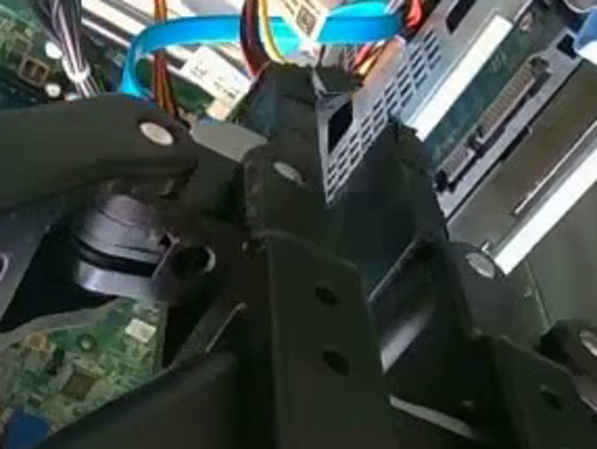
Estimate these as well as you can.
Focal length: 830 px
Range to pixel (63, 159)?

About 9.5 cm

Is pixel (479, 305) more than 24 cm from where the picture was taken? Return a boolean.

False

Between pixel (420, 163) and pixel (522, 387), how far is it?

About 6.2 cm

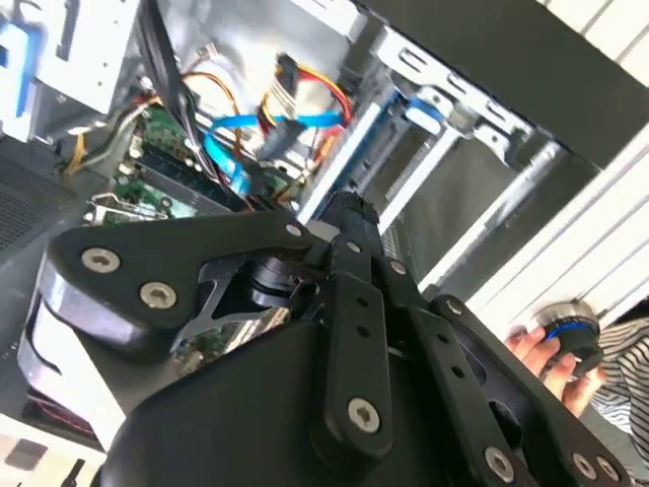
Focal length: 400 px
Range to pixel (623, 26)?

About 31.3 cm

Is pixel (271, 159) more than 40 cm from where the picture was taken? Return a boolean.

False

Between pixel (577, 376) and pixel (271, 159), how far is it?

About 43.3 cm

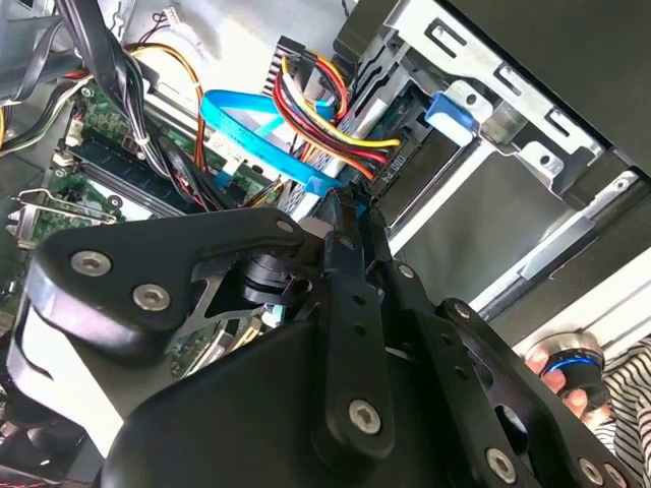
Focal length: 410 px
Range to pixel (216, 350)?

About 30.9 cm

Is pixel (241, 327) more than 23 cm from where the picture was taken? Return a boolean.

True

Between pixel (241, 327) and pixel (216, 350), how far is it?

About 7.5 cm

